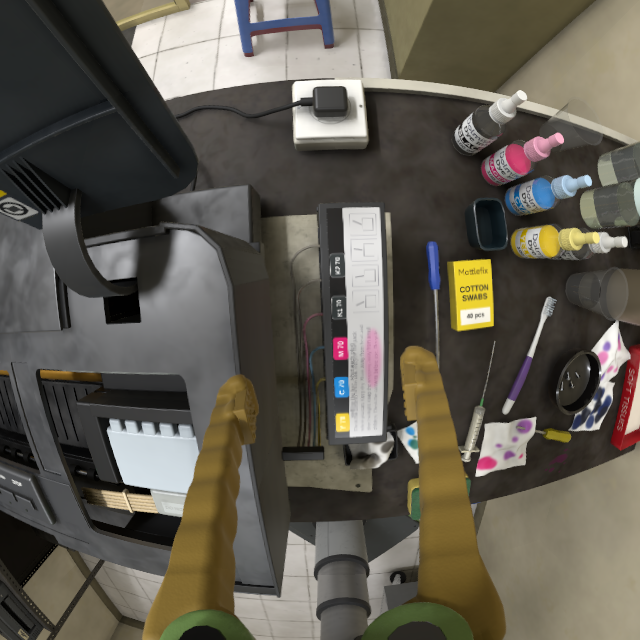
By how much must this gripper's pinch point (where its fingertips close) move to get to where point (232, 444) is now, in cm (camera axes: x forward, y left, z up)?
(-5.6, 3.7, -1.3)

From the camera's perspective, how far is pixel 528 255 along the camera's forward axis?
1.182 feet

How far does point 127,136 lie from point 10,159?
63mm

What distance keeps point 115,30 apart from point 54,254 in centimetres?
13.1

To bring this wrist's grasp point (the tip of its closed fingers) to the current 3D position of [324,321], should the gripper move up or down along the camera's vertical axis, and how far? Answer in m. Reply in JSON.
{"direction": "up", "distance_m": 0.033}

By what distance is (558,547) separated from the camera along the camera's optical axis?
64.4 centimetres

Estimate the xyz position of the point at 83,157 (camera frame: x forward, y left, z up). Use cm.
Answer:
(10.3, 10.3, 7.1)

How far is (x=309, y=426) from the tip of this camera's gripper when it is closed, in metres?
0.245

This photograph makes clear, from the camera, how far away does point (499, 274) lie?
39.8 cm

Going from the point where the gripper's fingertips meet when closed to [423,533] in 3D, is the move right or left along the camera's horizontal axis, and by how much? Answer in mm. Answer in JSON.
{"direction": "right", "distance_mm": 18}

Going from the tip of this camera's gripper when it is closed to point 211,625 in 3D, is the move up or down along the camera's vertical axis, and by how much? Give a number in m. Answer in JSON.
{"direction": "down", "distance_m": 0.020}

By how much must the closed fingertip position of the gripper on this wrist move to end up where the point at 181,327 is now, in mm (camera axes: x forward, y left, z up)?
(26, 93, 29)

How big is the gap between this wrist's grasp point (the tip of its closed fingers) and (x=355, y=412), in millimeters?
139

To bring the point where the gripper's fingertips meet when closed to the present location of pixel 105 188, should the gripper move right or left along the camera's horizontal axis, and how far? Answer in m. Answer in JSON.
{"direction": "left", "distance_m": 0.115}

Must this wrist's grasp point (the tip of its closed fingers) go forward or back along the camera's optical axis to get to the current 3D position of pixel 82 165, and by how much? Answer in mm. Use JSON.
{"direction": "back", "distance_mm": 61}

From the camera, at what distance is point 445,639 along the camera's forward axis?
0.029 metres

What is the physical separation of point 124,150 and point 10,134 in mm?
54

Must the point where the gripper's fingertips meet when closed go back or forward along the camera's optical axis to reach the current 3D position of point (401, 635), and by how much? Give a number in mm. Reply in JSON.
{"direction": "back", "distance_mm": 138}

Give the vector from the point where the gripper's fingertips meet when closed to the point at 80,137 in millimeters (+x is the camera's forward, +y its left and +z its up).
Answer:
(-80, 99, 106)

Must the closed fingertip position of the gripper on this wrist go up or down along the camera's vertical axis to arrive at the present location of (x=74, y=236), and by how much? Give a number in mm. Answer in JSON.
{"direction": "up", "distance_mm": 77}
